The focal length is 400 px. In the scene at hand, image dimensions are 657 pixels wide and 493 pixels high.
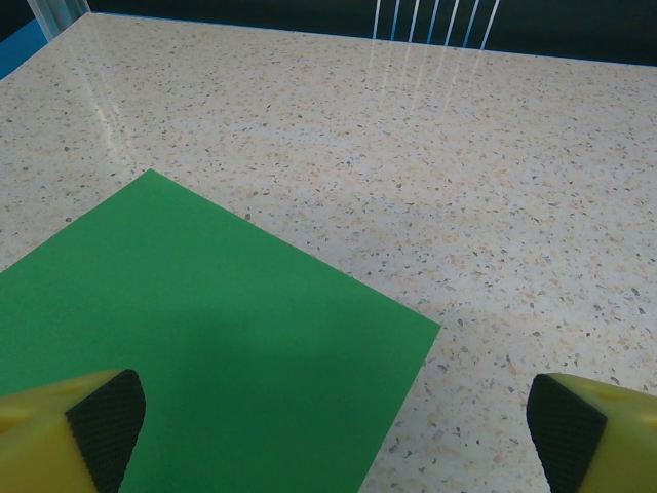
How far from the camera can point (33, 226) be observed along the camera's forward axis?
21.9 centimetres

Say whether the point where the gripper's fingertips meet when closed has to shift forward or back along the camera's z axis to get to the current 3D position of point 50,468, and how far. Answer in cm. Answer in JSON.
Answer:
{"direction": "back", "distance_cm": 2.8}

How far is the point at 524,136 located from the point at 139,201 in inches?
10.56

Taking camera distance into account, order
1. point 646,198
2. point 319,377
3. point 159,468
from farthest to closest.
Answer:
1. point 646,198
2. point 319,377
3. point 159,468

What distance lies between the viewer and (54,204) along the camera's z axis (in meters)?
0.23

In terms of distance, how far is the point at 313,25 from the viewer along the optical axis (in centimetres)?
41.0

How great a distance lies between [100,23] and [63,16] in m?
0.04

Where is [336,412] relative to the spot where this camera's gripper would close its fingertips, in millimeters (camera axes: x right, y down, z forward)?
(2, 34, 70)

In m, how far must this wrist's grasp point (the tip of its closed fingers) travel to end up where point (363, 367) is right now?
0.09

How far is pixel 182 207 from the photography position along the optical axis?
23.2 centimetres

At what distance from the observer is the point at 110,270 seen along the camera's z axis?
0.664ft

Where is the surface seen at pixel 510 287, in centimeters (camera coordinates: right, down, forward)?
(9.5, 2.1, 20.7)

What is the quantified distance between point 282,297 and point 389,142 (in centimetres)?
14.5

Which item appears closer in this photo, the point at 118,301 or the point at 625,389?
the point at 625,389

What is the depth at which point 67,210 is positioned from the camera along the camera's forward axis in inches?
8.96

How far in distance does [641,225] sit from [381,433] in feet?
0.68

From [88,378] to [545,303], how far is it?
0.20 meters

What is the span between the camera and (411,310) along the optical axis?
0.20 metres

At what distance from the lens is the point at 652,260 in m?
0.22

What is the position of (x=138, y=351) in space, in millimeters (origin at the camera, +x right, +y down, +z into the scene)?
(-84, 47, 176)

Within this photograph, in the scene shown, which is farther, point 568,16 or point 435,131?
point 568,16

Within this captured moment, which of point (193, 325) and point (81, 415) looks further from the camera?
point (193, 325)

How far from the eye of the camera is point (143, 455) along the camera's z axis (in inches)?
5.88

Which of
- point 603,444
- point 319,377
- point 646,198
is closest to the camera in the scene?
point 603,444

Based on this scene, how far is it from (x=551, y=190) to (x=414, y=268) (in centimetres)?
11.8

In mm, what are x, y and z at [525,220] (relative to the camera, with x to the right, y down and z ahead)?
(117, -15, 237)

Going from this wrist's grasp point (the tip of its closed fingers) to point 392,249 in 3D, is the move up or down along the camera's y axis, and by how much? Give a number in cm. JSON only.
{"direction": "up", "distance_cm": 3.3}
